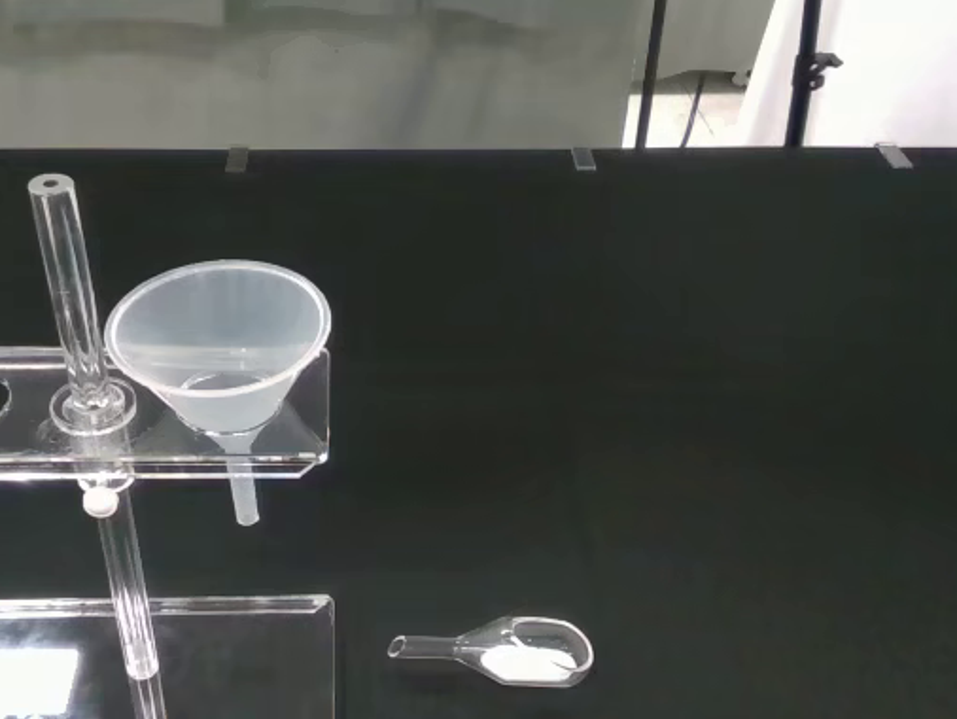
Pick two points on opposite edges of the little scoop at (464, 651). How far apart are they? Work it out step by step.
Physical span ≈ 10.7 cm
Edge pixels: (388, 651), (592, 651)
Span in the image = 592 - 388 = 204 px
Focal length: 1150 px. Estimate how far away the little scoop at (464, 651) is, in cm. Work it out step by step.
Distance from the camera = focal length × physical span / span in the image = 1150 × 10.7 / 204 = 60.3 cm
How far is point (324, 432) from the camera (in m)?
0.468
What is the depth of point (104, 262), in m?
0.902
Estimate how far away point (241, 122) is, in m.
1.251
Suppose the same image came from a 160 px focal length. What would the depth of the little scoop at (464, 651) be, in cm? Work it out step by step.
Distance from the camera = focal length × physical span / span in the image = 160 × 10.7 / 204 = 8.4 cm
